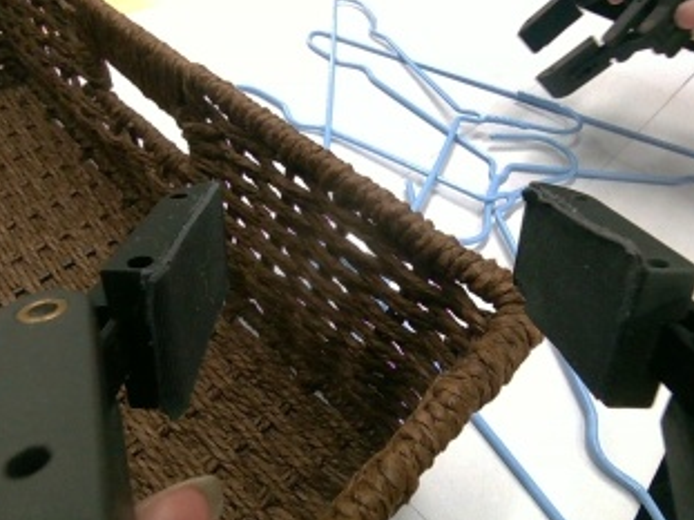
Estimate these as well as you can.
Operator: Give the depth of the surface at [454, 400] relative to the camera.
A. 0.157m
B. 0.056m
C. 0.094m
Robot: C.
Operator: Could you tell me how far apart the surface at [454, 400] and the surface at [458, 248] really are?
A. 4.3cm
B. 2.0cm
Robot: A.
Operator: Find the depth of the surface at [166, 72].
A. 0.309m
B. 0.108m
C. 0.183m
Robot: C.
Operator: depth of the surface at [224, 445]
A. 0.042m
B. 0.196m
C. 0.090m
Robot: B.
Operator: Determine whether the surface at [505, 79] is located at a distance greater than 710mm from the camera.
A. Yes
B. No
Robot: B.
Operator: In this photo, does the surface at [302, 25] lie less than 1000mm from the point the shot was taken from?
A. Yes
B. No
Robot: A.
